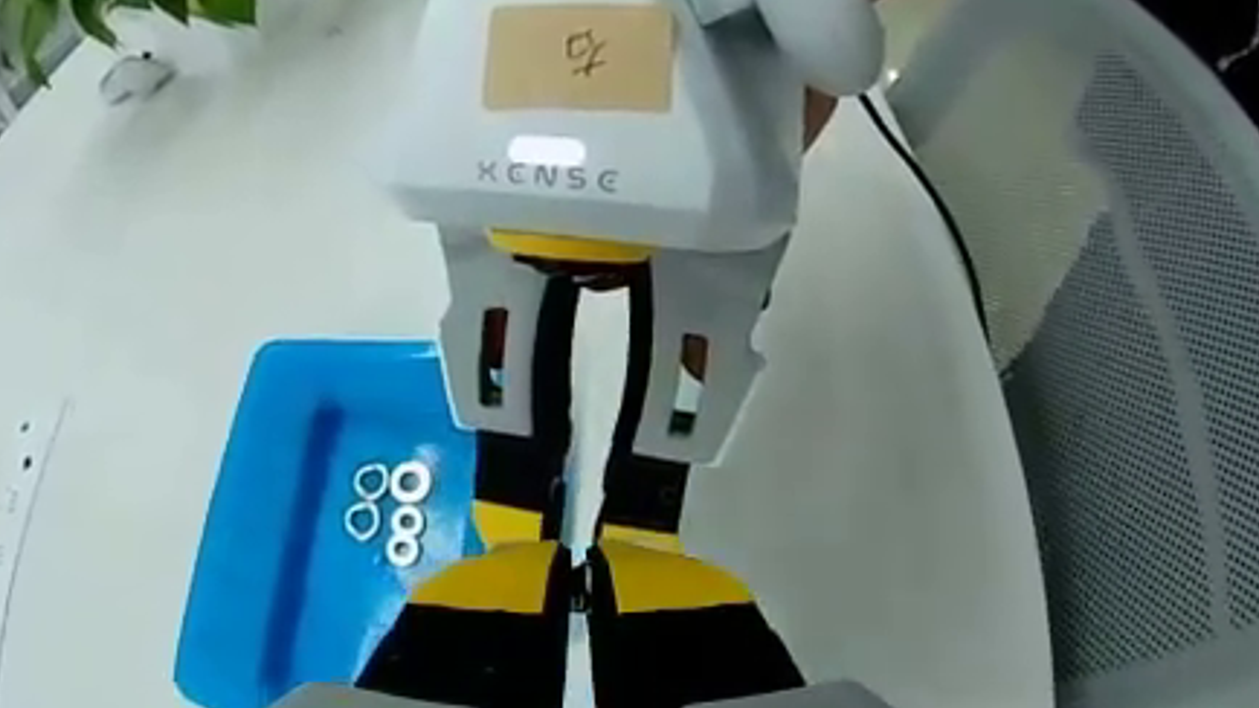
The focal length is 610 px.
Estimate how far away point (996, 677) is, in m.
0.165
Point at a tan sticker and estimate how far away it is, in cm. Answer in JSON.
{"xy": [558, 53], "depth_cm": 7.7}
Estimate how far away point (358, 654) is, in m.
0.210
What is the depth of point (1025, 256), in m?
0.330
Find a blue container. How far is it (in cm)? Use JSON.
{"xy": [294, 599], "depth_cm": 22.6}
